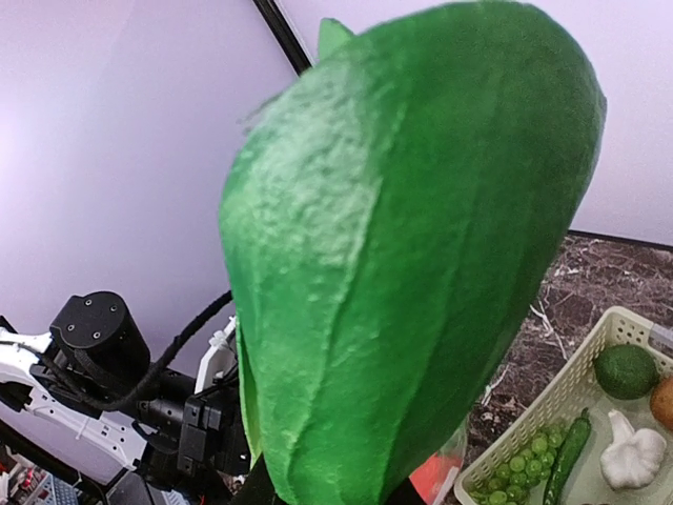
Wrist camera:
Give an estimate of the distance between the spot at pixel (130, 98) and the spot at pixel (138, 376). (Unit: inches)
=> Roughly 21 in.
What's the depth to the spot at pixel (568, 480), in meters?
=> That's 0.29 m.
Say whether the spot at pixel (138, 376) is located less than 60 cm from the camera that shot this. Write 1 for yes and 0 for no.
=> 1
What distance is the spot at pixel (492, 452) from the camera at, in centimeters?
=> Close to 30 cm.
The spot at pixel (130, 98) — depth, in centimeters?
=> I'd estimate 56 cm.
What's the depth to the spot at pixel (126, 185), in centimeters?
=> Estimated at 59 cm.
